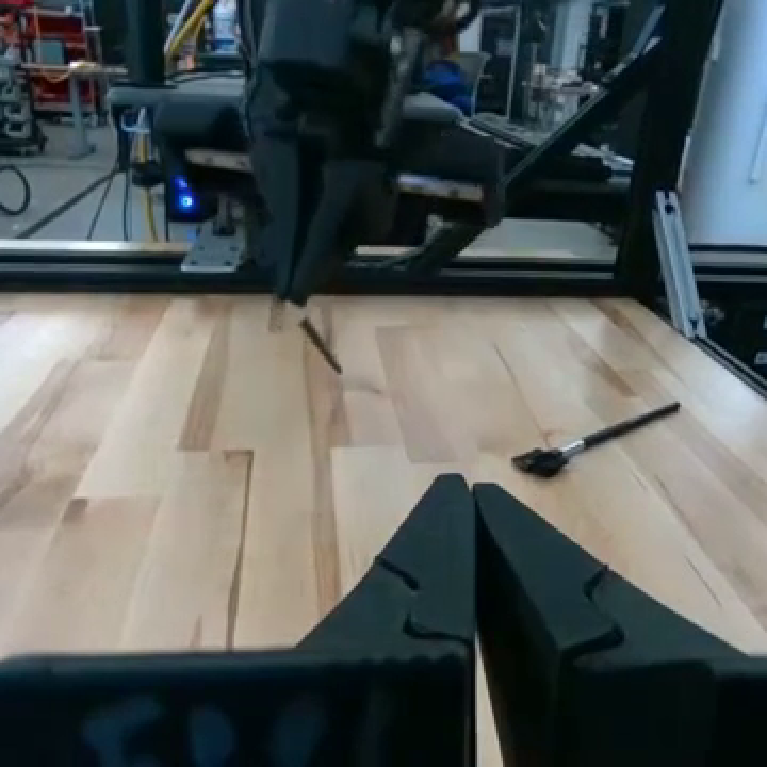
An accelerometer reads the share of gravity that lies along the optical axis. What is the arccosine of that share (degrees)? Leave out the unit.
64

